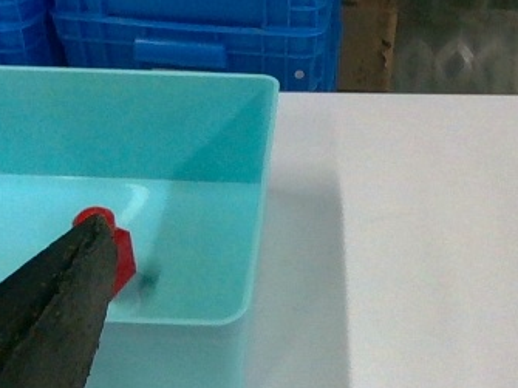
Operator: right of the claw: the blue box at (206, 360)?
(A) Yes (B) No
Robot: B
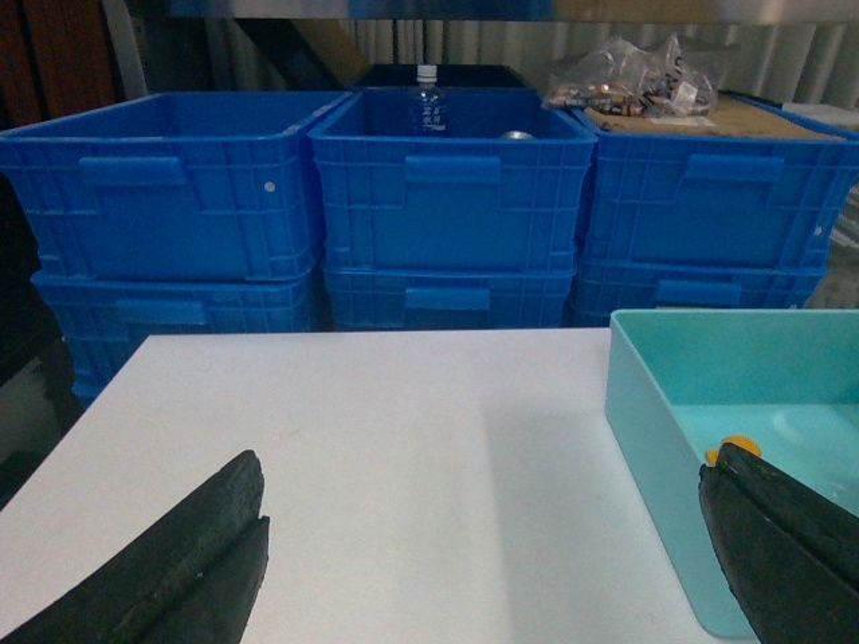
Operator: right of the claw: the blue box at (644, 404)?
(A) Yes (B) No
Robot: A
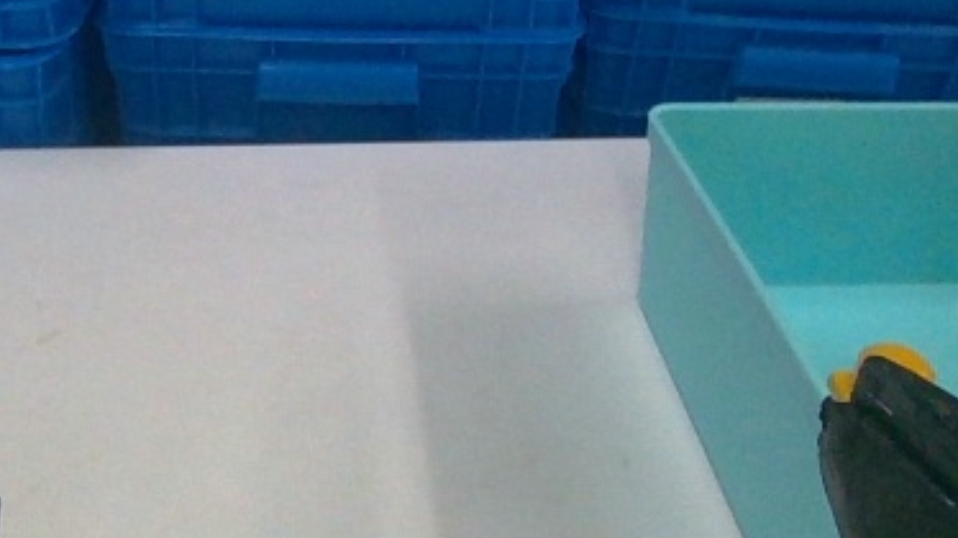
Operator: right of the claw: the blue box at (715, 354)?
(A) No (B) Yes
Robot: B
